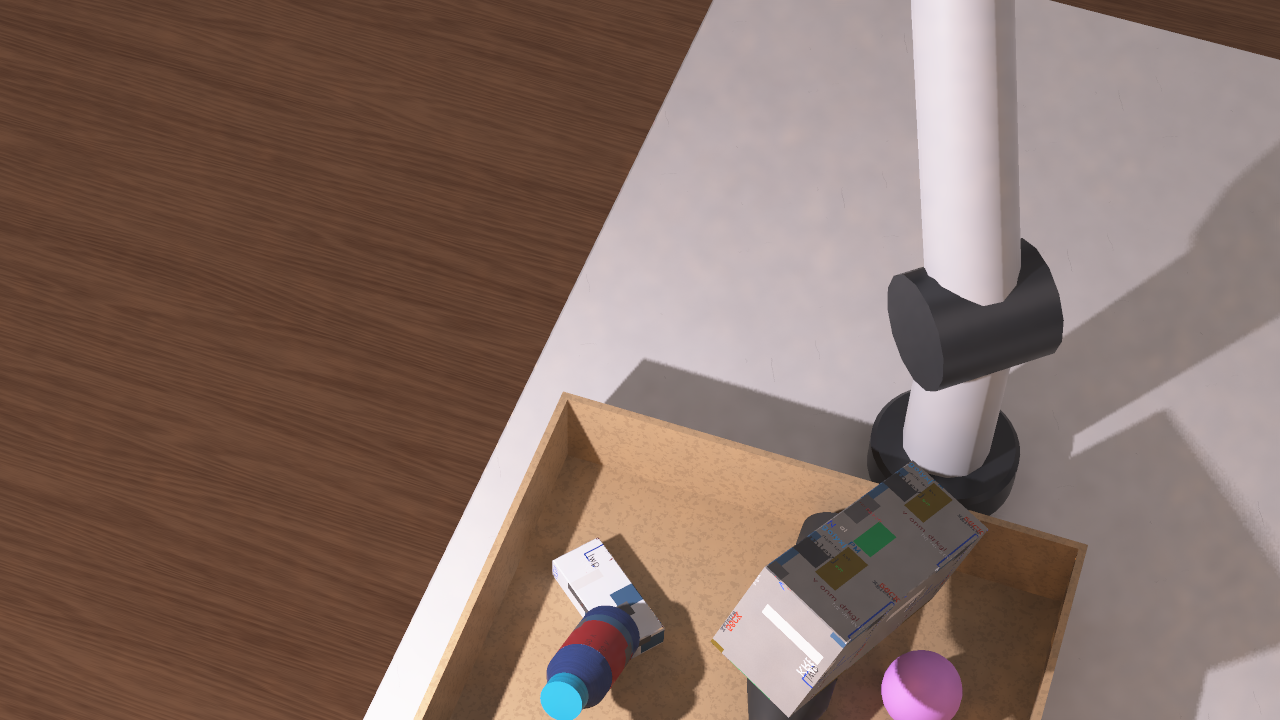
Input: Along the viewing direction, how far away is the spot at pixel (x=378, y=77)? Give it in feet. Answer in JSON.
Output: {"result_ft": 10.6}
Input: I need the actual distance from the bottle at pixel (x=589, y=662) to the box at pixel (x=847, y=587), not the on-screen one. Give it in feet. Answer in JSON.
Output: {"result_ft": 0.6}
Input: Report the depth value at the box at pixel (x=847, y=587). Give it in feet. Answer in JSON.
Output: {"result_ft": 5.0}
Input: how far away is the ball at pixel (x=921, y=687) from the camera in this shot
Give it in feet. Answer in JSON.
Output: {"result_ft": 5.3}
Input: how far apart the ball at pixel (x=921, y=687) and the spot at pixel (x=736, y=611)
Give it in feet. Answer in JSON.
Output: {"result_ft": 0.6}
Input: how far apart the spot at pixel (x=378, y=77) and the spot at pixel (x=384, y=654)
Give it in feet. Answer in JSON.
Output: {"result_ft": 3.0}
